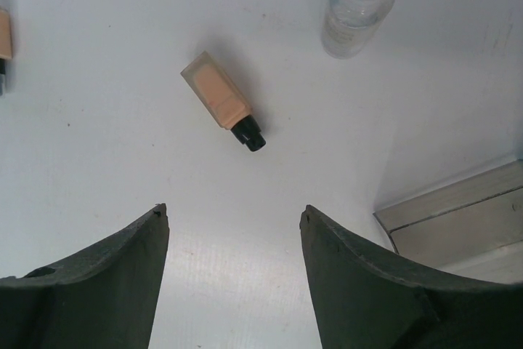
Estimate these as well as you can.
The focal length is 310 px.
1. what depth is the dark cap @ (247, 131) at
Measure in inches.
11.3
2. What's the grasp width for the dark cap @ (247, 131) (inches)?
1.2
